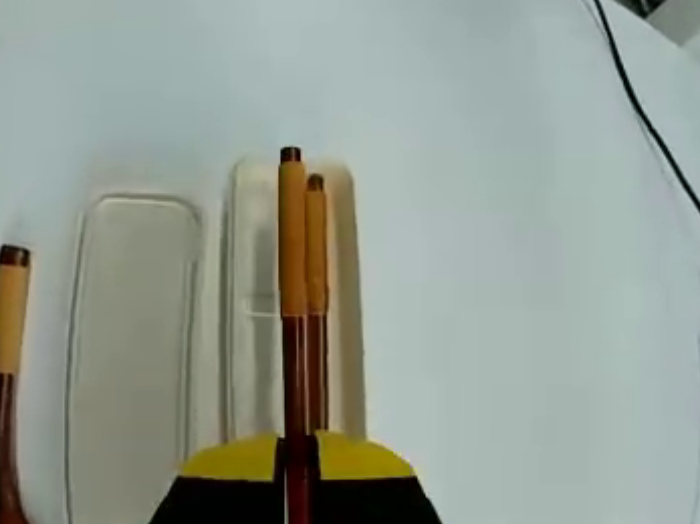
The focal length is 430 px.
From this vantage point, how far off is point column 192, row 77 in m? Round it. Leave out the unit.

0.20

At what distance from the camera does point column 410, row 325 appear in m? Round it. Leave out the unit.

0.20

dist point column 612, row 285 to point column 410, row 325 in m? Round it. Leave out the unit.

0.17

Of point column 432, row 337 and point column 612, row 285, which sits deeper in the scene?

point column 612, row 285

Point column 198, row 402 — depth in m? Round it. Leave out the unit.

0.16

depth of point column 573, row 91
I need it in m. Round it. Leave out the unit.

0.31

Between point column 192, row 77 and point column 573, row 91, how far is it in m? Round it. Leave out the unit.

0.30

